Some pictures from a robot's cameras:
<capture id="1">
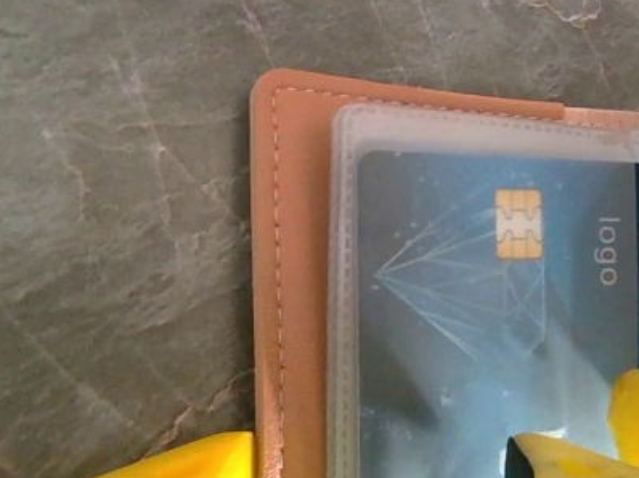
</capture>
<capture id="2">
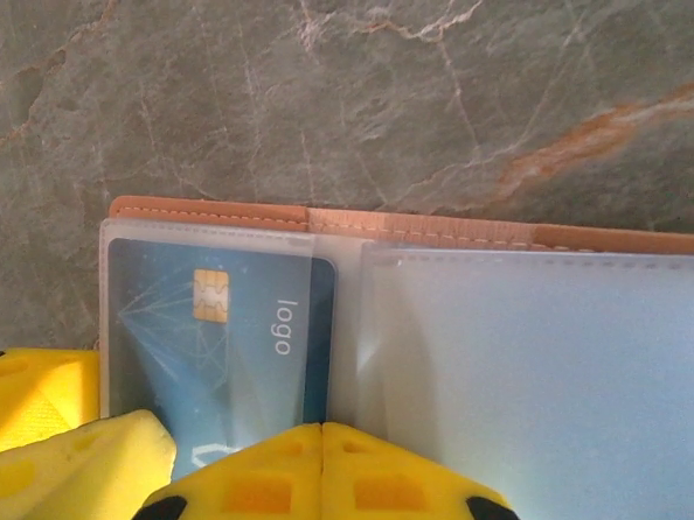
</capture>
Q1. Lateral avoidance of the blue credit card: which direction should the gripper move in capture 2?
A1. right

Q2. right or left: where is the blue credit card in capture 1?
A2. right

